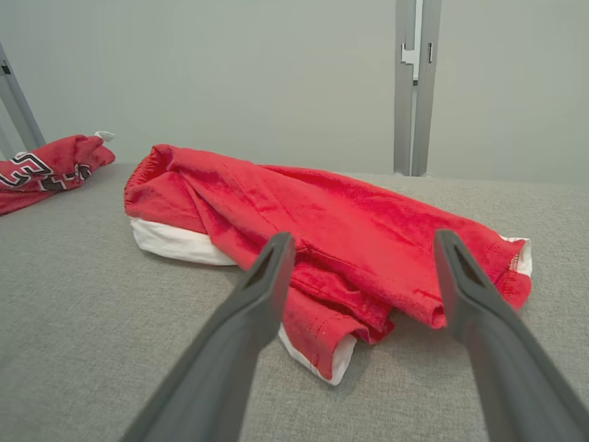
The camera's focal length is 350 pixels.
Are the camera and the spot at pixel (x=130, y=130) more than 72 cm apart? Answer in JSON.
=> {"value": true}
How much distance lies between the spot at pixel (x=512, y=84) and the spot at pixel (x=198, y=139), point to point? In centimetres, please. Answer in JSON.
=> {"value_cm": 70.2}
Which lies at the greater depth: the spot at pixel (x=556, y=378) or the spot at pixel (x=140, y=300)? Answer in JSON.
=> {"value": "spot at pixel (x=140, y=300)"}
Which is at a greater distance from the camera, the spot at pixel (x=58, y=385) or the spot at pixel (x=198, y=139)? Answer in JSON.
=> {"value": "spot at pixel (x=198, y=139)"}
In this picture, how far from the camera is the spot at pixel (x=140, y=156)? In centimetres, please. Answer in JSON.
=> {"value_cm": 97.6}
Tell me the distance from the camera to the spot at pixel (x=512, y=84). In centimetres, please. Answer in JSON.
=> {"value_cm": 58.8}
